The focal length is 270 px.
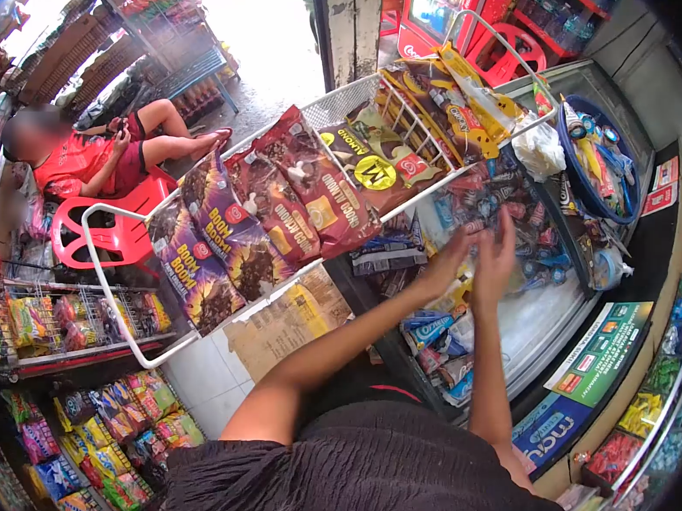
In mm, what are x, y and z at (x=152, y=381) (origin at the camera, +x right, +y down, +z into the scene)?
(-989, 672, 1030)

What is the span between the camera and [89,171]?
2.576 ft

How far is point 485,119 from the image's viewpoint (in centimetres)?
27.2

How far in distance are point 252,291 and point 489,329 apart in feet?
0.977

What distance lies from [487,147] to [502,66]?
139.4cm

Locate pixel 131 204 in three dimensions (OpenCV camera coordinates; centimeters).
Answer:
(-90.9, -22.5, 87.8)

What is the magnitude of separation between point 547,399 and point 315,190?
58.7cm

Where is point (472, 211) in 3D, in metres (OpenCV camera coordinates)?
(0.448, -0.151, 0.821)

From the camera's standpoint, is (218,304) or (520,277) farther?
(520,277)

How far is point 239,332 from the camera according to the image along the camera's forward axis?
131.4 centimetres

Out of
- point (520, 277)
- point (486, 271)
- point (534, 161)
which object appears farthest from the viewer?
point (520, 277)

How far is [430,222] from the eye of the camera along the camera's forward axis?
0.915 m

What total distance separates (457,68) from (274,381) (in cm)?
46.1

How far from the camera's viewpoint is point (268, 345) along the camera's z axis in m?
1.285

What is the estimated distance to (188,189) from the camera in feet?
0.851

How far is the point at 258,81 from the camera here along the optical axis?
5.205 ft

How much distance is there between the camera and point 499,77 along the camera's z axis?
1044 millimetres

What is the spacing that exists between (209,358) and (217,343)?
0.502 feet

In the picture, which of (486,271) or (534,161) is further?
(534,161)

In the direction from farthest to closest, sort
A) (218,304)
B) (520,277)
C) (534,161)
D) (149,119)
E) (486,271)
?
(149,119) → (520,277) → (534,161) → (486,271) → (218,304)

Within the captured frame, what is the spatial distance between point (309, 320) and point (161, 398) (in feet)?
3.037

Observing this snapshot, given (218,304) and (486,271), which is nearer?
(218,304)

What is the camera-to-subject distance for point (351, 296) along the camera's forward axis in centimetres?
49.7
